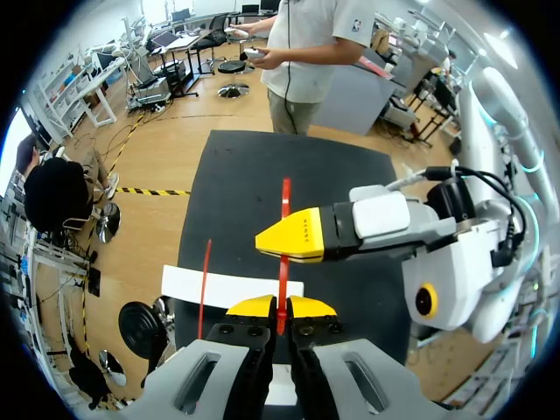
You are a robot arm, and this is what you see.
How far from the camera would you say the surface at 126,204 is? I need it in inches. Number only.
46.4
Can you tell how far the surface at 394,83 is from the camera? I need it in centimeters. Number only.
103.8
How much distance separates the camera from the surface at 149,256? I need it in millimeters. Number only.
1083
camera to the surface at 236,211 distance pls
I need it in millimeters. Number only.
476
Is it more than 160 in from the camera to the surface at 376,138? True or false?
False.
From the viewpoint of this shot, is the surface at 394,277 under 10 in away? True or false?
False.
